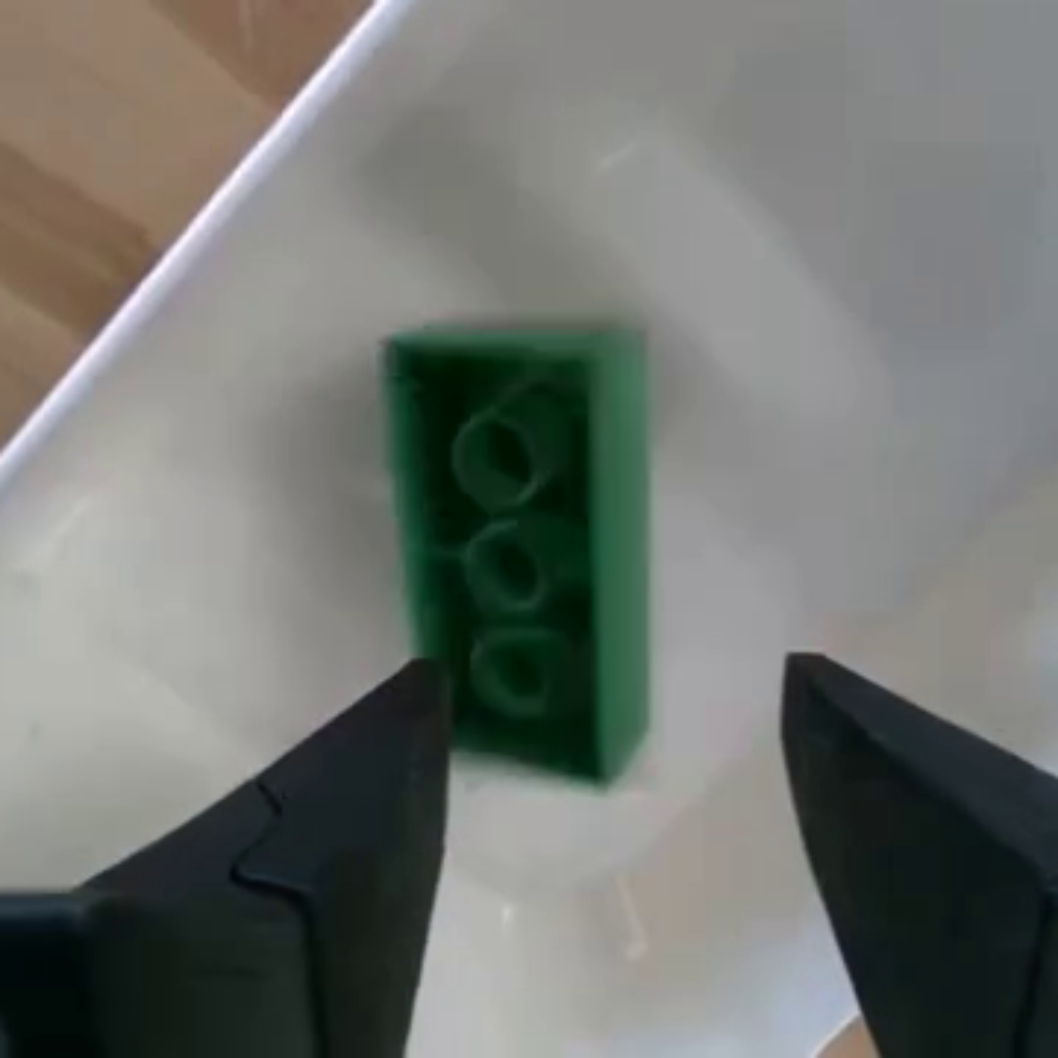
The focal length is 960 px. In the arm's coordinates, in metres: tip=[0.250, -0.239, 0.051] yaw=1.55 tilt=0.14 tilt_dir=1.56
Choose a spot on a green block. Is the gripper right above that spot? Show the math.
Green block: at (506, 533)
Going straight down, the gripper lands at: (549, 515)
Offset right in the image ≈ -0.011 m
Offset up in the image ≈ 0.010 m
Image right, in the arm's axes = (cos(yaw), sin(yaw)) = (cos(1.55), sin(1.55)) = (0.021, 1.000)
Image up, in the arm's axes = (-sin(yaw), cos(yaw)) = (-1.000, 0.021)
Move = offset right × image right + offset up × image up = -0.011 × (0.021, 1.000) + 0.010 × (-1.000, 0.021) = (-0.010, -0.011) m
New position = tip + move = (0.250, -0.239) + (-0.010, -0.011) = (0.240, -0.250) m
Length of the move = √((-0.010)² + (-0.011)²) = 0.015 m
Lined up (within 0.02 m)? 0.015 < 0.02, so yes
